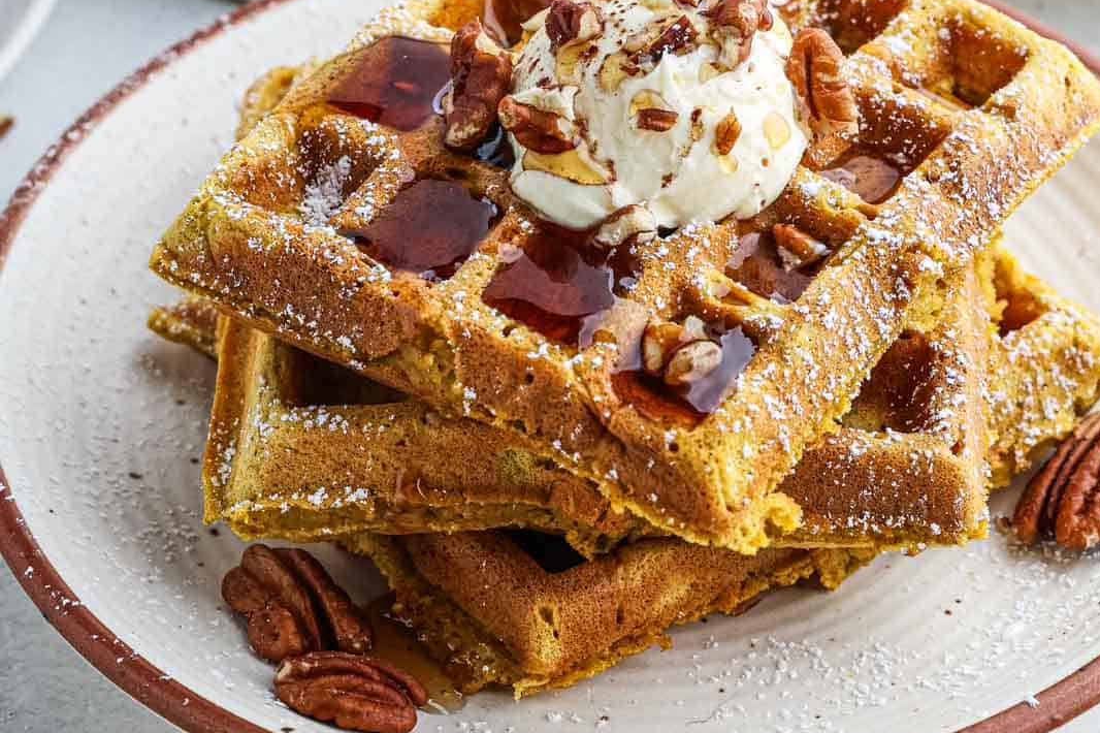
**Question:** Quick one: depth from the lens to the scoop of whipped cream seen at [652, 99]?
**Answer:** 465 mm

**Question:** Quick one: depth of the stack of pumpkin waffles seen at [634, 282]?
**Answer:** 462 mm

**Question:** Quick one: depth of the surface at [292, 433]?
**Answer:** 470 mm

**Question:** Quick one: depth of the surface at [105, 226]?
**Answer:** 525 mm

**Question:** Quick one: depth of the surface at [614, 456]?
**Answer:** 446 mm

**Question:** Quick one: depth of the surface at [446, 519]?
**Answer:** 466 mm

